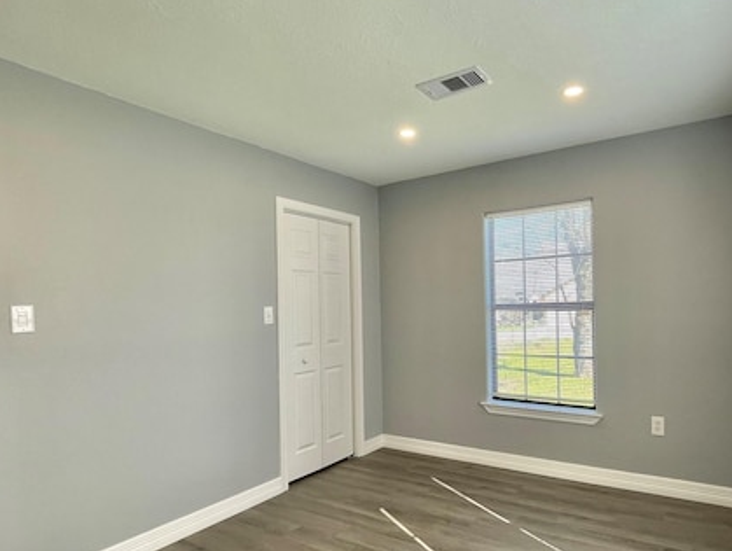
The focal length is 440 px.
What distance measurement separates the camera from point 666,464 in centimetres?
272

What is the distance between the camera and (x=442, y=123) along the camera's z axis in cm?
292

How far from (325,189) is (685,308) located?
292 cm

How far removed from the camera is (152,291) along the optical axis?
2811 millimetres

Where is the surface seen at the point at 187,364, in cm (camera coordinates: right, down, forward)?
(-107, 57, 292)

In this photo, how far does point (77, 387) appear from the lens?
2481 mm

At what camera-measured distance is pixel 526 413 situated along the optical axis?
11.0 feet

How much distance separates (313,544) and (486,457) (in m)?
1.68

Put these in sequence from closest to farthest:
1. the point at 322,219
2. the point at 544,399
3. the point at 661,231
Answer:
the point at 661,231 < the point at 544,399 < the point at 322,219

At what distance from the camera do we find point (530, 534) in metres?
2.39

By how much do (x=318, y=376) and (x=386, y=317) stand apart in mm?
905

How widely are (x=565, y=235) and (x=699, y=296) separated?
40.6 inches

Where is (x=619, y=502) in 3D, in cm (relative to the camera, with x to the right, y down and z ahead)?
(171, 153, 266)

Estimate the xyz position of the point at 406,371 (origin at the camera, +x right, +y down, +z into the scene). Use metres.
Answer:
(0.42, 0.93, 4.16)

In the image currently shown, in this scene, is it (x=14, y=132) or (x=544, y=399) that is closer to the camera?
(x=14, y=132)

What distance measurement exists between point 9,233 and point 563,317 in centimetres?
336

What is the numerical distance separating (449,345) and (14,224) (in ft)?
9.66

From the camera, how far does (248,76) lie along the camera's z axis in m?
2.42

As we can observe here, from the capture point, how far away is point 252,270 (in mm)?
3318

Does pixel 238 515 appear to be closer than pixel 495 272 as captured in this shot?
Yes

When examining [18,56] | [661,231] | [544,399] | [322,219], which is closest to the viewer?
[18,56]

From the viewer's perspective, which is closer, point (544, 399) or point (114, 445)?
point (114, 445)

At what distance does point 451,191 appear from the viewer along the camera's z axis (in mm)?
3923
